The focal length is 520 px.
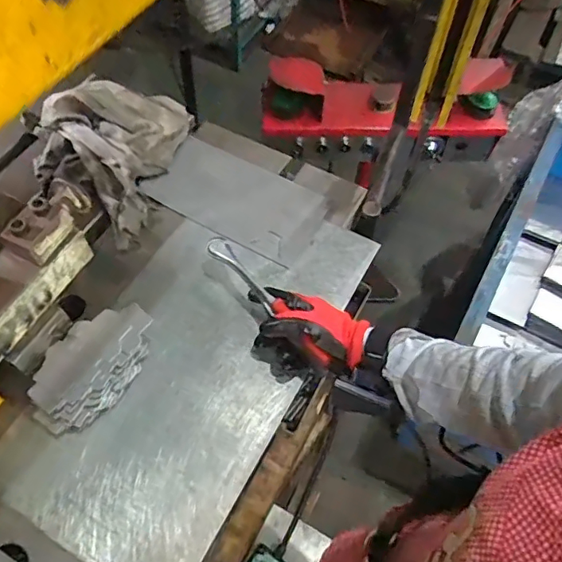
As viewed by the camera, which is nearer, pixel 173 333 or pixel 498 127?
pixel 173 333

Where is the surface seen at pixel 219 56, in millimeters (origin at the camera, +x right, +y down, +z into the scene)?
(-318, -1155, 2694)

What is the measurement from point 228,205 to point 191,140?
143mm

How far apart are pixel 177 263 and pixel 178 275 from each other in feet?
0.06

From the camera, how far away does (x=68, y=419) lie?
0.56m

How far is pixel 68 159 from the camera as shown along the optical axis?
763mm

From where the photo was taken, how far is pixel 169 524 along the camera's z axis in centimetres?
54.4

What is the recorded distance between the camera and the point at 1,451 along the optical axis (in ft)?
1.89

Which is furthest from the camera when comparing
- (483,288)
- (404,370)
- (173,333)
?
(483,288)

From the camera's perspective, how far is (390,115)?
48.25 inches

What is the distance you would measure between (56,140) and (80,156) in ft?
0.16

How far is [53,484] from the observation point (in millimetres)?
557

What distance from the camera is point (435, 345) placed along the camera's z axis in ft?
1.72

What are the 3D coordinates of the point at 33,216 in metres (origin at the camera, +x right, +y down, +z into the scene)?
(-0.250, -0.065, 0.530)

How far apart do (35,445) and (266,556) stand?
810 mm

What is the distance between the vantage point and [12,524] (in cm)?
53.6

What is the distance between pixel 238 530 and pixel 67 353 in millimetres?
841

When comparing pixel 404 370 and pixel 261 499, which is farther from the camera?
pixel 261 499

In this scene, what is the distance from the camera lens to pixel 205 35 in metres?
2.49

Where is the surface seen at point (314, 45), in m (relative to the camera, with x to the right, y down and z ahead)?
(0.167, -1.187, 2.637)

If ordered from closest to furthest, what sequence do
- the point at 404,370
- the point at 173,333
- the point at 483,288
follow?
the point at 404,370
the point at 173,333
the point at 483,288

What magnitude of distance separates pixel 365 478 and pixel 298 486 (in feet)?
0.90

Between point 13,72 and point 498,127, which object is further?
point 498,127
